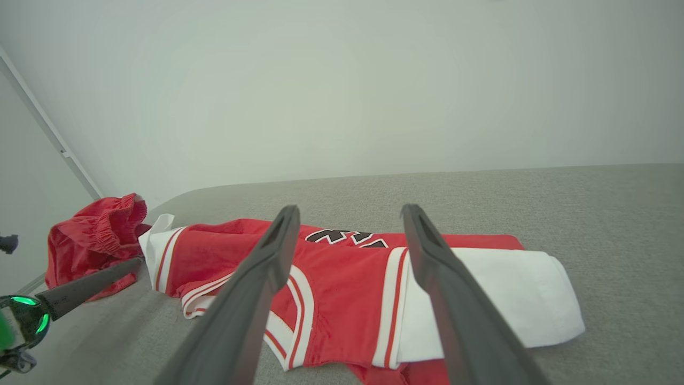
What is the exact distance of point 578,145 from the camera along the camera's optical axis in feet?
1.481

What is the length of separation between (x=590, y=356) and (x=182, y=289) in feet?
1.165

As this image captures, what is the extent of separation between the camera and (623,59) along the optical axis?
1.219 ft

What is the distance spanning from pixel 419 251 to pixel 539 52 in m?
0.492

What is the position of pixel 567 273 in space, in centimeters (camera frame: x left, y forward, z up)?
(-18.6, 21.2, -6.9)

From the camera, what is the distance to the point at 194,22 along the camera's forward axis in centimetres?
58.7

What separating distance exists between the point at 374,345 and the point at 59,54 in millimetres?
1245

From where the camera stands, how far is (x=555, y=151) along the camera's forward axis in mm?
470

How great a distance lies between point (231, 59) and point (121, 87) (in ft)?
1.442

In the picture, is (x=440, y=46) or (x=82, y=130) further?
(x=82, y=130)

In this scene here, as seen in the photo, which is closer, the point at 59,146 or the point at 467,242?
the point at 467,242

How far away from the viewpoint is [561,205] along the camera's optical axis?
0.946 ft

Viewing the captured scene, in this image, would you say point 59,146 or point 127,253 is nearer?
point 127,253

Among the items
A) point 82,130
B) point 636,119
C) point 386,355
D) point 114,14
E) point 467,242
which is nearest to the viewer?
point 386,355

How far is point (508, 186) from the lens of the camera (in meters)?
0.345

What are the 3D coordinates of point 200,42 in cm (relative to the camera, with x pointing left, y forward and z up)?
(33.2, 60.5, 34.5)

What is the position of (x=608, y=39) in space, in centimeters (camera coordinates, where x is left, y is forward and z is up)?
(-39.2, 36.6, 22.2)

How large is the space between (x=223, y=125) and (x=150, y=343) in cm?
57.7

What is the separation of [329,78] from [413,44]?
0.577 feet

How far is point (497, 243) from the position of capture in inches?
9.84

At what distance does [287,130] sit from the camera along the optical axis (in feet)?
2.120

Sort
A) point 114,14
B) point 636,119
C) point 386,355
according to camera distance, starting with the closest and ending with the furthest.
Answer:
point 386,355
point 636,119
point 114,14

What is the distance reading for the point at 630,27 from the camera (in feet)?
1.144
